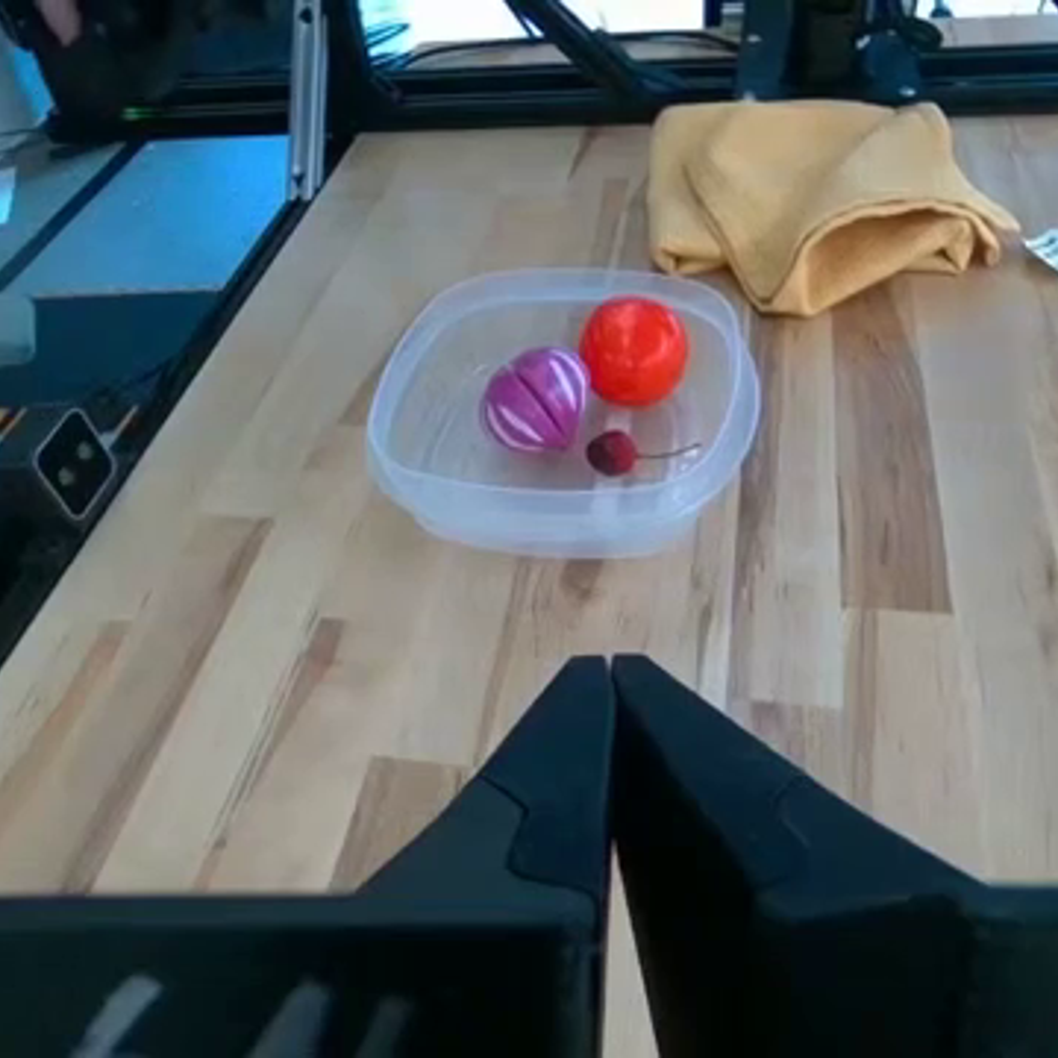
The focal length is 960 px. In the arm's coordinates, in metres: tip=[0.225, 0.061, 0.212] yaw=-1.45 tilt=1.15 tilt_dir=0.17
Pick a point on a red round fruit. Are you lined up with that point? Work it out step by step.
Red round fruit: pixel (636, 351)
Where the gripper would land if it went straight down: below the image
Offset right in the image ≈ 0.023 m
Offset up in the image ≈ 0.322 m
Image right, in the arm's axes = (cos(yaw), sin(yaw)) = (cos(-1.45), sin(-1.45)) = (0.121, -0.993)
Image up, in the arm's axes = (-sin(yaw), cos(yaw)) = (0.993, 0.121)
Move = offset right · image right + offset up · image up = 0.023 · (0.121, -0.993) + 0.322 · (0.993, 0.121) = (0.323, 0.016) m
New position = tip + move = (0.225, 0.061) + (0.323, 0.016) = (0.548, 0.077) m
Length of the move = √(0.323² + 0.016²) = 0.323 m
Lined up (within 0.02 m)? 0.323 ≥ 0.02, so no
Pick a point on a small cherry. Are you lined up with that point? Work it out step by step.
Small cherry: pixel (615, 454)
Where the gripper would land if it went straight down: below the image
Offset right in the image ≈ 0.009 m
Offset up in the image ≈ 0.279 m
Image right, in the arm's axes = (cos(yaw), sin(yaw)) = (cos(-1.45), sin(-1.45)) = (0.121, -0.993)
Image up, in the arm's axes = (-sin(yaw), cos(yaw)) = (0.993, 0.121)
Move = offset right · image right + offset up · image up = 0.009 · (0.121, -0.993) + 0.279 · (0.993, 0.121) = (0.278, 0.025) m
New position = tip + move = (0.225, 0.061) + (0.278, 0.025) = (0.503, 0.086) m
Length of the move = √(0.278² + 0.025²) = 0.279 m
Lined up (within 0.02 m)? 0.279 ≥ 0.02, so no
